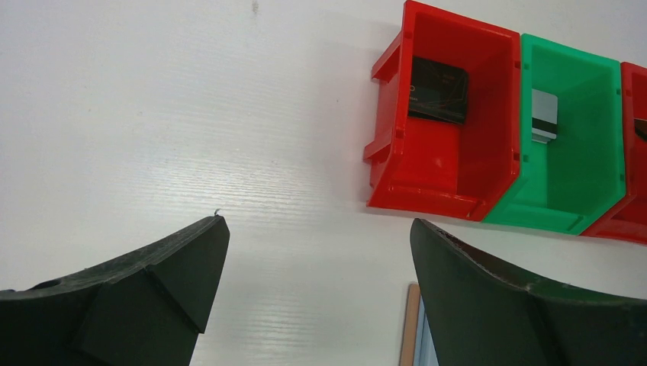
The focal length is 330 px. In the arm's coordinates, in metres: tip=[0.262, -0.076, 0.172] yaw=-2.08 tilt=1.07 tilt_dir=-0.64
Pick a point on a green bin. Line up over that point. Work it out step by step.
Green bin: pixel (567, 188)
Going straight down, the gripper lands at: (284, 232)
Error right in the image ≈ 0.310 m
Error up in the image ≈ 0.050 m
Image right, in the arm's axes = (cos(yaw), sin(yaw)) = (cos(-2.08), sin(-2.08)) = (-0.487, -0.873)
Image up, in the arm's axes = (-sin(yaw), cos(yaw)) = (0.873, -0.487)
Move = error right * image right + error up * image up = 0.310 * (-0.487, -0.873) + 0.050 * (0.873, -0.487) = (-0.107, -0.295) m
Target = tip + move = (0.262, -0.076) + (-0.107, -0.295) = (0.155, -0.371) m
Length of the move = sqrt((-0.107)^2 + (-0.295)^2) = 0.314 m
Lined up before the move (within 0.02 m)? 0.314 >= 0.02, so no
